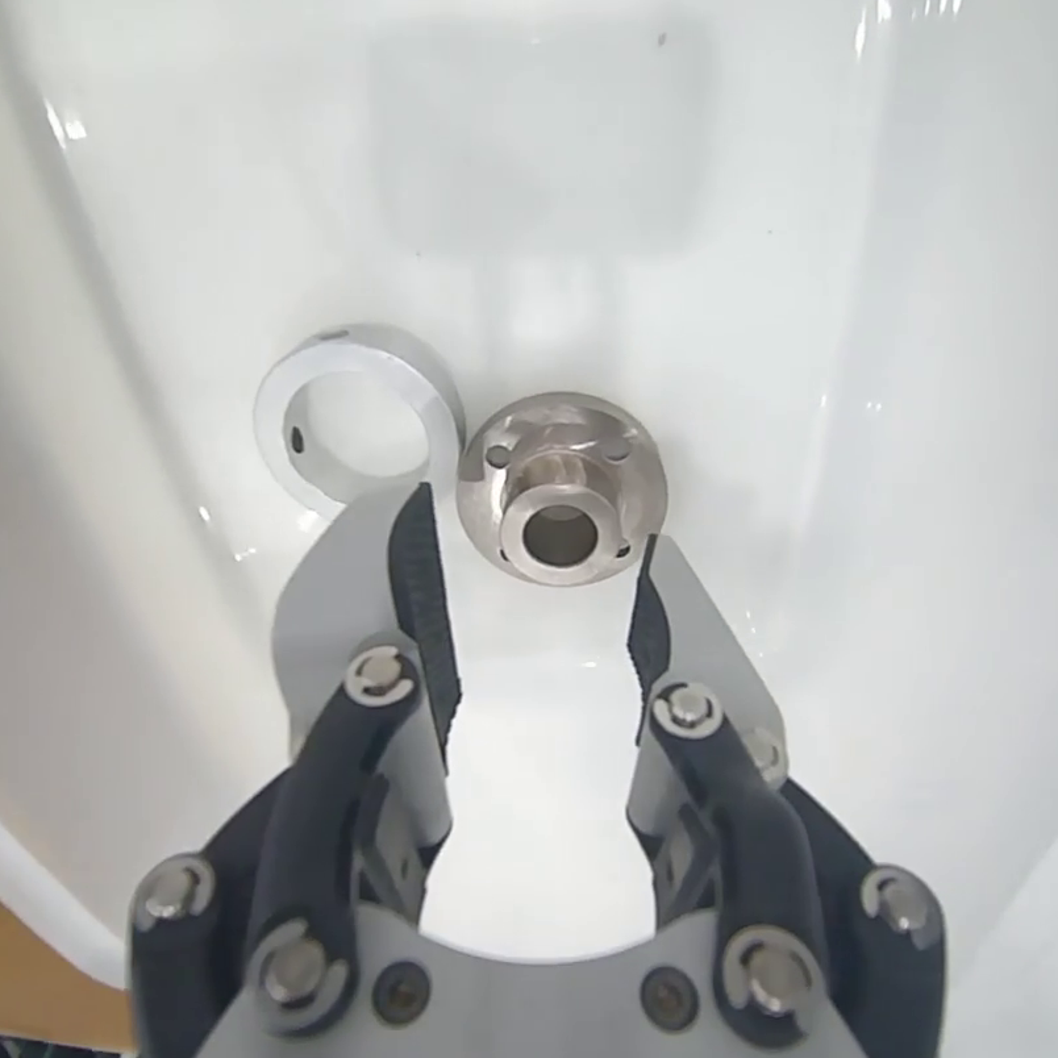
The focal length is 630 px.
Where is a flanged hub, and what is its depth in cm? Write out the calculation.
Position in the image: (569, 470)
Endpoints: (457, 489), (666, 489)
Size in the image = 666 - 457 = 209 px
Real size ≈ 5.4 cm
Depth = focal length · real size / size in the image = 630 · 5.4 / 209 = 16.3 cm
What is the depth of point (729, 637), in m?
0.105
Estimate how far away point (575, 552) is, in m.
0.160
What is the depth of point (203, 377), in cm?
16.2
